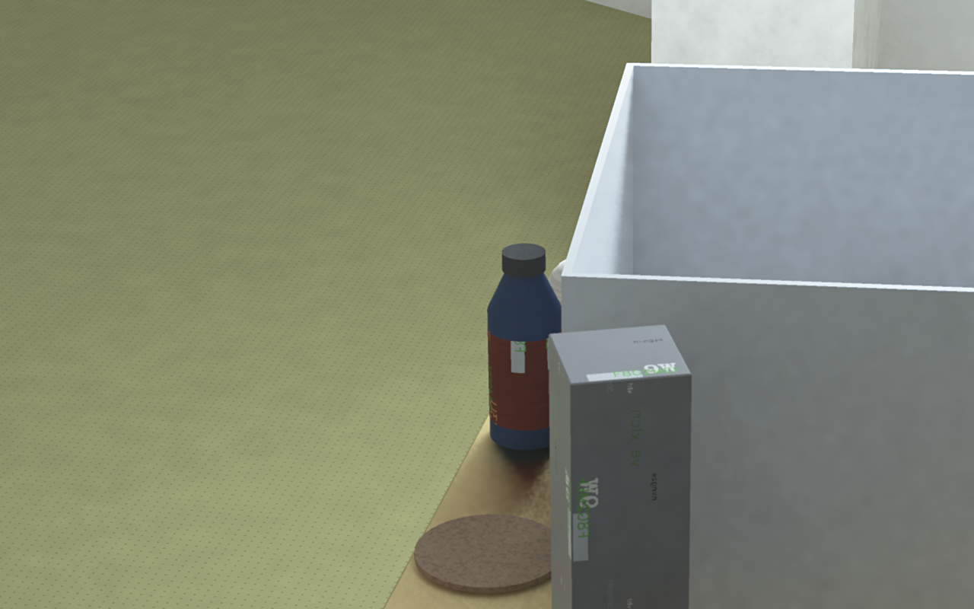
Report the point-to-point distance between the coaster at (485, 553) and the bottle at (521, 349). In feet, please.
0.6 feet

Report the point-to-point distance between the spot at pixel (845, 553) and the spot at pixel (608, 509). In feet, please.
0.7 feet

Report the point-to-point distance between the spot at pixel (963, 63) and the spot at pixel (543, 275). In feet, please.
10.4 feet

